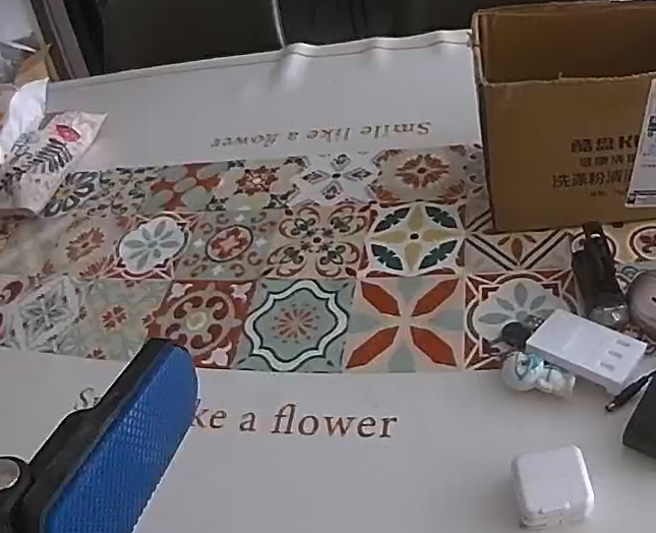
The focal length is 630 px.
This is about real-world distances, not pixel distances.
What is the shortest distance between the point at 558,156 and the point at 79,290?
0.474 metres

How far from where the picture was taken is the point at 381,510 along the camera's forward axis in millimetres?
381

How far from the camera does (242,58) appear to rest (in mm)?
933

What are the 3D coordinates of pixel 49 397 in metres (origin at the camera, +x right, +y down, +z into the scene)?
(-0.251, 0.122, 0.513)

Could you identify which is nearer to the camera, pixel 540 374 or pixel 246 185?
pixel 540 374

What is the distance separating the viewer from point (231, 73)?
900 millimetres

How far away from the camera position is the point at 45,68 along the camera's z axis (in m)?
1.953

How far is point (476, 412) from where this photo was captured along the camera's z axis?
0.415 m

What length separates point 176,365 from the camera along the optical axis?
0.113 metres

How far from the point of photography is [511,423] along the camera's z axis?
0.401 metres

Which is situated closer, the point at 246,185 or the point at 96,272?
the point at 96,272

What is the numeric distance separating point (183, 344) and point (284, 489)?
0.561ft

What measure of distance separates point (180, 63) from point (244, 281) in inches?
22.01

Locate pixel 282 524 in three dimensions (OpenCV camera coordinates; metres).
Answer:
(-0.036, 0.170, 0.390)

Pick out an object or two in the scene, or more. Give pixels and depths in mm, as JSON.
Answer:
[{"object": "small white charger cube", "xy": [553, 487], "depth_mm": 332}]

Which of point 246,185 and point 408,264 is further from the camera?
point 246,185

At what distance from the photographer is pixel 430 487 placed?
1.257 feet

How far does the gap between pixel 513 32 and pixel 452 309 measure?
262mm
